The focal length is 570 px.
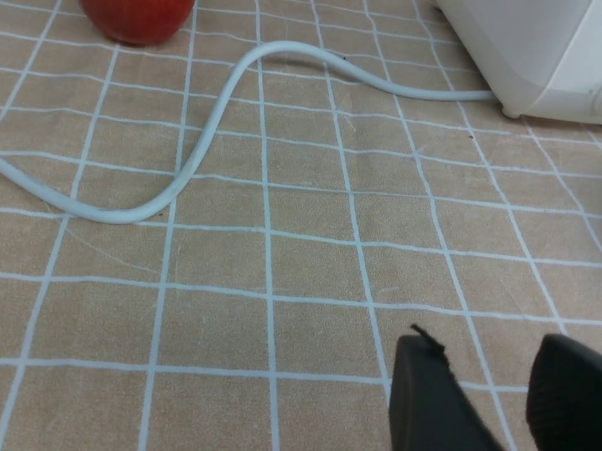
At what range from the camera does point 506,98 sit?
0.404 meters

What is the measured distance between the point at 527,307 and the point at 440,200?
0.080 meters

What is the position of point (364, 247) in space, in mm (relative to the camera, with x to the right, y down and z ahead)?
(33, 11, 301)

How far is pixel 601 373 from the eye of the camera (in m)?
0.099

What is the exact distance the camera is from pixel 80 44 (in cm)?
37.4

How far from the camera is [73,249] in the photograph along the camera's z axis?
25.3 centimetres

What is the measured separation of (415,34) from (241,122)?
0.733 ft

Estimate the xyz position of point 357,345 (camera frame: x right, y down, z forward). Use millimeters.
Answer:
(25, 54, 255)

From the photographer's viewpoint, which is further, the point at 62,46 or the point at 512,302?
the point at 62,46

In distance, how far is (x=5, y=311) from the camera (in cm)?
22.4

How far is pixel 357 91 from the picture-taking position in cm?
40.9

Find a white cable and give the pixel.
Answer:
(175, 181)

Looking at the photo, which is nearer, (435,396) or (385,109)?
(435,396)

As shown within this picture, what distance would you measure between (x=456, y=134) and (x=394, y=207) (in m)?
0.102

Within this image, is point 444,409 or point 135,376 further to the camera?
point 135,376

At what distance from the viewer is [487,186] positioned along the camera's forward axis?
364 mm

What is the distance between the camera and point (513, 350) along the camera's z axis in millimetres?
276

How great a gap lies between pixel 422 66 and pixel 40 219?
319mm
